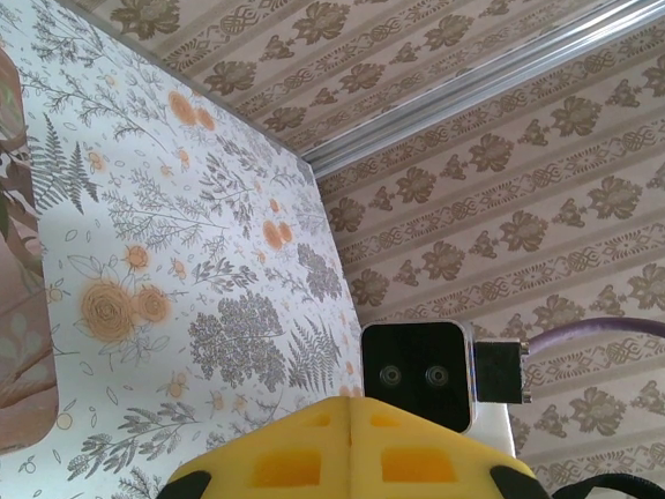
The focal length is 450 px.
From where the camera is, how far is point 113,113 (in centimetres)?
39.1

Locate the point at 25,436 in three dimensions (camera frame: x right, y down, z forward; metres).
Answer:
(-0.108, 0.066, 0.158)

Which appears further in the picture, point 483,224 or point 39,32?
point 483,224

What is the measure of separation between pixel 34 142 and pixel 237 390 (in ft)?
0.821

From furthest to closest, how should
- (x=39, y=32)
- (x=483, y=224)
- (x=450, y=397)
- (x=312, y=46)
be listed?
(x=483, y=224) > (x=312, y=46) > (x=39, y=32) > (x=450, y=397)

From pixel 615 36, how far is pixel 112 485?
843 millimetres

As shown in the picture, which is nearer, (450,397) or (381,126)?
(450,397)

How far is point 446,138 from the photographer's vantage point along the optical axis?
2.532ft

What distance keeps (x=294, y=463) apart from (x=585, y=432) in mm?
709

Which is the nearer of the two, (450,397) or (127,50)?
(450,397)

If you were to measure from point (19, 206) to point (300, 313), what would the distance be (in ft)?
1.325

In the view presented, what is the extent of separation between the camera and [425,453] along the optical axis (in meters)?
0.071

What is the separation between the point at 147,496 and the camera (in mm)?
286

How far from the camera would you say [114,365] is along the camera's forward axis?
0.985ft

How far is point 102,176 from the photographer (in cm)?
35.3

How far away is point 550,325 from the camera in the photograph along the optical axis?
0.669 meters

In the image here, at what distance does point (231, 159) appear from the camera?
1.813 ft

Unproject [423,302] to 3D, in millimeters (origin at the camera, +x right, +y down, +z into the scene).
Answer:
(152, 88, 752)

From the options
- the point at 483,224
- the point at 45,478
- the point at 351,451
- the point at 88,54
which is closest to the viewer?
the point at 351,451

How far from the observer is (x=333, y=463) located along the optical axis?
6.6 centimetres

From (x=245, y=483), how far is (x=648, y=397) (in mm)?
729

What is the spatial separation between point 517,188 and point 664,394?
1.166 ft

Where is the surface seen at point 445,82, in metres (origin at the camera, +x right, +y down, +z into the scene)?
(0.188, -0.278, 0.747)
